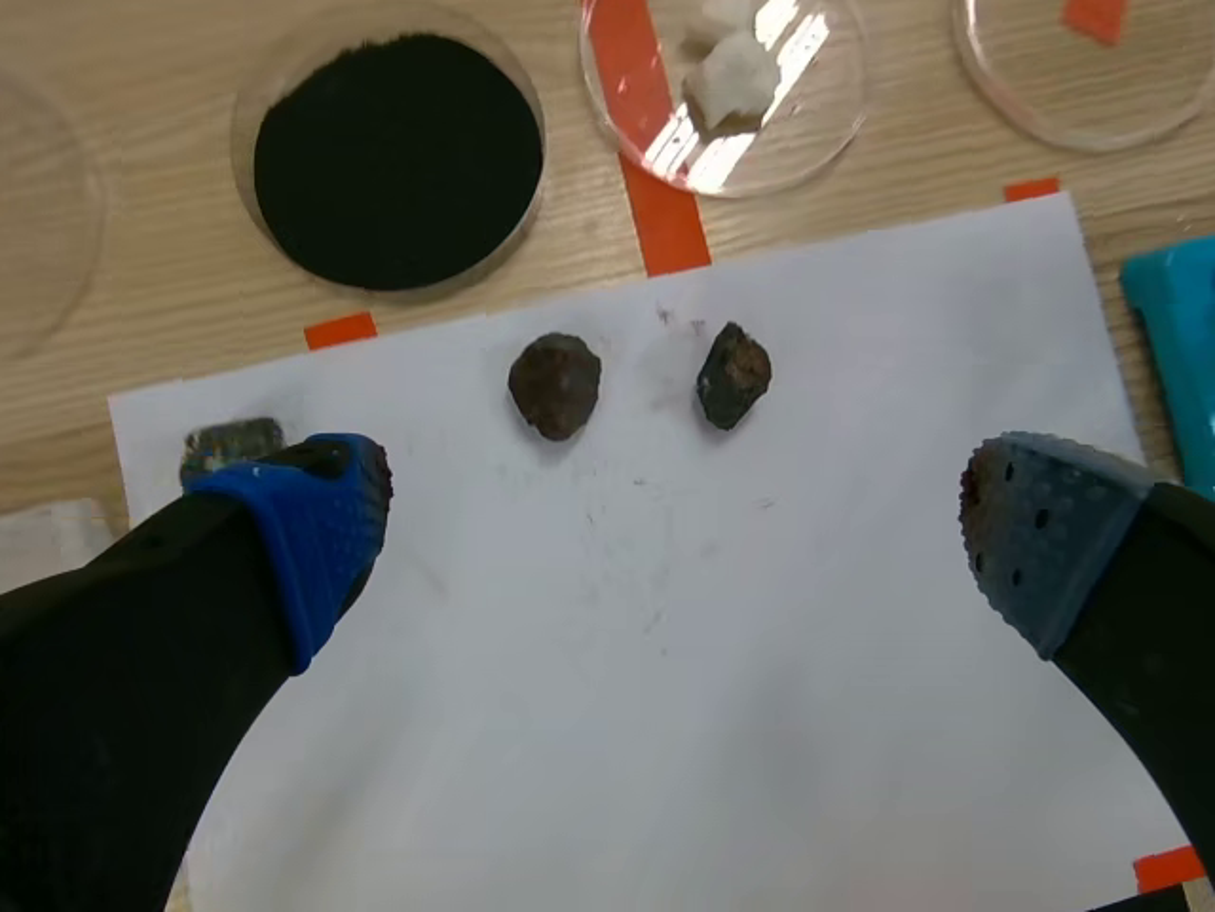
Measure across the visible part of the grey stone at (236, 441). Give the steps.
Real size ≈ 2.7 cm
Edges: (181, 462), (279, 426)
Size in the image = √((279 - 181)² + (462 - 426)²) = 104 px
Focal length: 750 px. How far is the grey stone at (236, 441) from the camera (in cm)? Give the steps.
Depth = focal length · real size / size in the image = 750 · 2.7 / 104 = 19.5 cm
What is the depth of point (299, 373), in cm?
21.5
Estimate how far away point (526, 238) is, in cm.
22.2
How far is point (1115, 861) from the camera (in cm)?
21.5
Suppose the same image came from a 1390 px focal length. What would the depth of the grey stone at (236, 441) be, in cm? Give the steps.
Depth = focal length · real size / size in the image = 1390 · 2.7 / 104 = 36.1 cm
